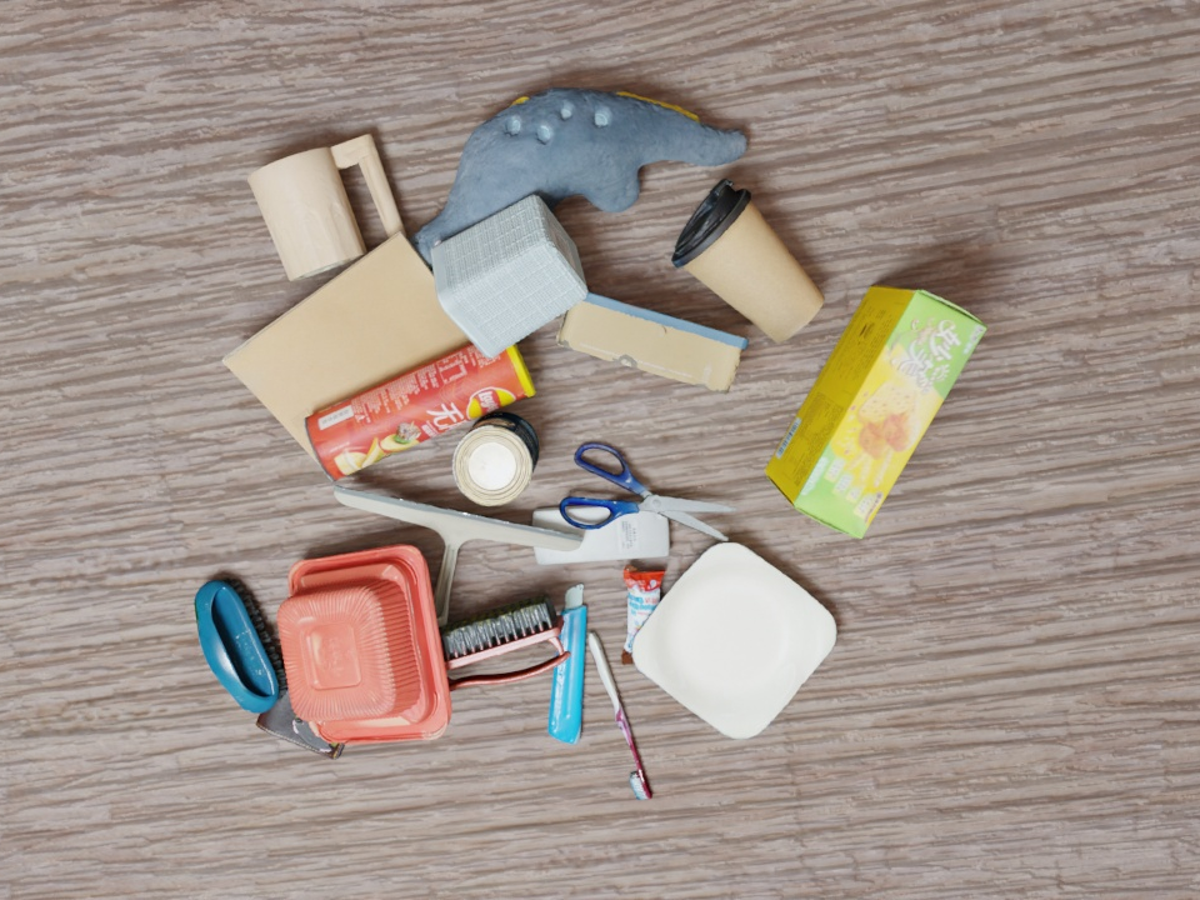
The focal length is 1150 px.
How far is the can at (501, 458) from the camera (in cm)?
108.7
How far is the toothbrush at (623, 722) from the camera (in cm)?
116.9
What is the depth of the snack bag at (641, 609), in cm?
114.3
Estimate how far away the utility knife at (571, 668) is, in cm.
116.3
